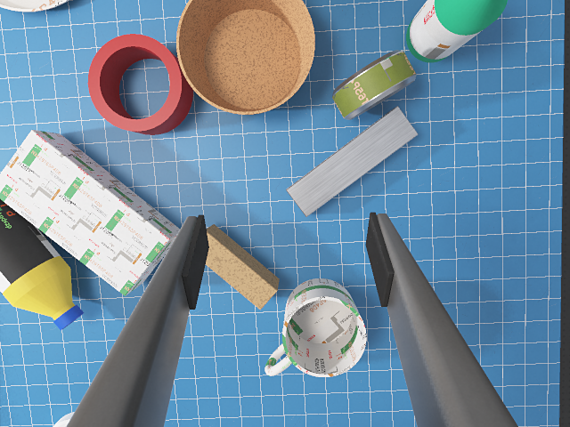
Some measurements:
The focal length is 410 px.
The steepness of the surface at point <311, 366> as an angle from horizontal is 88 deg.
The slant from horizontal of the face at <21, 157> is 0 deg.
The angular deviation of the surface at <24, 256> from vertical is 46 deg.
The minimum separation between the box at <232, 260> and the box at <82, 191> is 22 millimeters.
